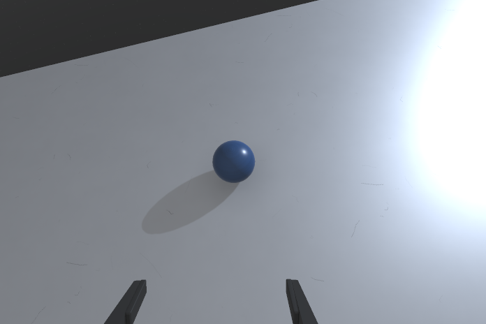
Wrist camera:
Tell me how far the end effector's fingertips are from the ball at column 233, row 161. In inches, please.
roughly 10.8in
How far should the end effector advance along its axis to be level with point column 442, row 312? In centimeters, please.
17.5cm along the approach axis.
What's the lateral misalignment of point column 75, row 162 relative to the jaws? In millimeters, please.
Looks like 215mm left.
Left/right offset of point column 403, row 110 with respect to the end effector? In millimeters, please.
231mm right.
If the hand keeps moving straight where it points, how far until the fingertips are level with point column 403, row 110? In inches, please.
14.2in.
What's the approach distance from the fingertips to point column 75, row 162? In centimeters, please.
36.1cm in the pointing direction.
